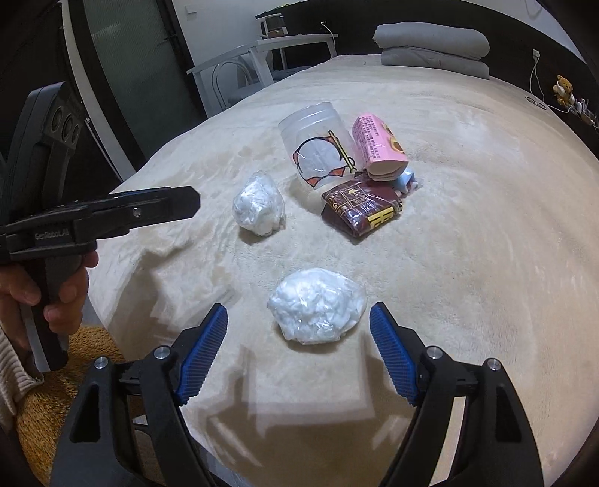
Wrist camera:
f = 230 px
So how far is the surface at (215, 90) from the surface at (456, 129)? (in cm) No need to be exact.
147 cm
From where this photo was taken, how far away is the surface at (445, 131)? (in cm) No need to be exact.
26 cm
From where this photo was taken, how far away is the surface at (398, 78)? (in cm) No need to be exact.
57 cm
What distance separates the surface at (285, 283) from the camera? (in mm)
141 mm
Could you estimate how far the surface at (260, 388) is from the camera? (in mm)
140 mm
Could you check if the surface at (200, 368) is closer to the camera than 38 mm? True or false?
False
